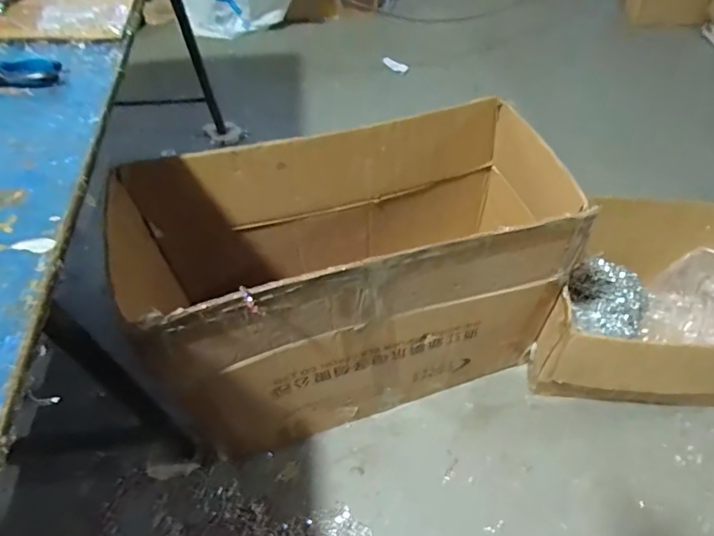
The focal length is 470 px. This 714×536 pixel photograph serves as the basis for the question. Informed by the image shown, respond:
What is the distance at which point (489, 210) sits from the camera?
1208mm

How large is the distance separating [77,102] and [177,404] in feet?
2.12

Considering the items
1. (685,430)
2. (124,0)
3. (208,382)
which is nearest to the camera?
(208,382)

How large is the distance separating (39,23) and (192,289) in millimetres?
542

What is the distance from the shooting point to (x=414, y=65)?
246.9cm

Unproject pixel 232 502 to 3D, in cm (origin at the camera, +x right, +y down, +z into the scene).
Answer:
(-26.8, 51.8, 102.8)

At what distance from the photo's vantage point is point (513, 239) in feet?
2.49

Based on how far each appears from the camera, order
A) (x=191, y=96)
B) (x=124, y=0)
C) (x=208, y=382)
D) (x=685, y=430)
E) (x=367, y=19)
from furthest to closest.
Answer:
1. (x=367, y=19)
2. (x=191, y=96)
3. (x=685, y=430)
4. (x=124, y=0)
5. (x=208, y=382)

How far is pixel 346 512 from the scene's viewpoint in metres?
0.98

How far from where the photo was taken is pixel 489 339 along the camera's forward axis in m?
1.02

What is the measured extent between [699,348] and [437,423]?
22.96 inches

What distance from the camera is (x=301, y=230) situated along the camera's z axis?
3.507 ft

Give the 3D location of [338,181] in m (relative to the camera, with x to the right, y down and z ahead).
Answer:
(-0.030, -0.172, 1.016)

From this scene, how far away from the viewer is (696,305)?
3.879 feet

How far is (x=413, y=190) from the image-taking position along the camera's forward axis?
3.622 ft

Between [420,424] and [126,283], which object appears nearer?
[126,283]

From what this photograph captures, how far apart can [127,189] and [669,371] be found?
1081 millimetres

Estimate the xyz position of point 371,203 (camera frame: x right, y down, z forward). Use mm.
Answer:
(39, -136, 1070)

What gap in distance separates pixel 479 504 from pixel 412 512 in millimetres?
151

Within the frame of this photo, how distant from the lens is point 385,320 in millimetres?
851

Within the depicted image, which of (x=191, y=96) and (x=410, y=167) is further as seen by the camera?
(x=191, y=96)

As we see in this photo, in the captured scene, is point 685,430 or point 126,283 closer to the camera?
point 126,283

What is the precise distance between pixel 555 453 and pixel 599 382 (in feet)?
0.65
